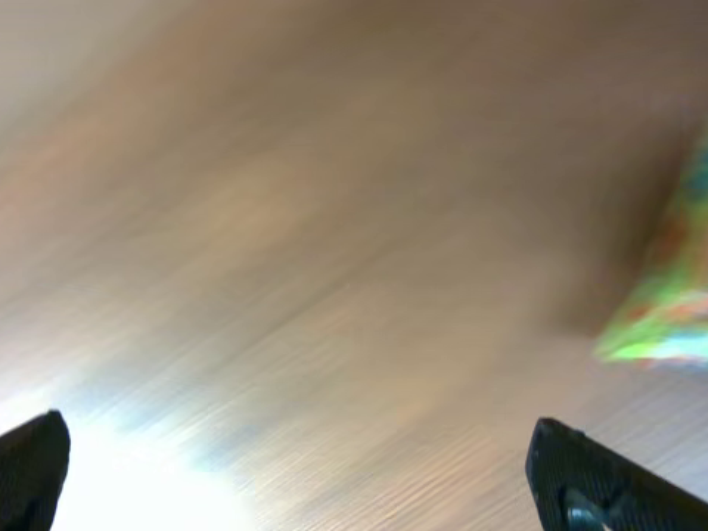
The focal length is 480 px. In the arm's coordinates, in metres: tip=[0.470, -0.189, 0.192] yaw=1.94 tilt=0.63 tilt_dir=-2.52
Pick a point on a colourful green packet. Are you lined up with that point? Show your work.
Colourful green packet: at (693, 317)
Going straight down, the gripper lands at: (358, 379)
Error right in the image ≈ 0.170 m
Error up in the image ≈ 0.033 m
Image right, in the arm's axes = (cos(yaw), sin(yaw)) = (cos(1.94), sin(1.94)) = (-0.361, 0.933)
Image up, in the arm's axes = (-sin(yaw), cos(yaw)) = (-0.933, -0.361)
Move = error right × image right + error up × image up = 0.170 × (-0.361, 0.933) + 0.033 × (-0.933, -0.361) = (-0.092, 0.147) m
Target = tip + move = (0.470, -0.189) + (-0.092, 0.147) = (0.378, -0.042) m
Length of the move = √((-0.092)² + 0.147²) = 0.173 m
Lined up (within 0.02 m)? 0.173 ≥ 0.02, so no
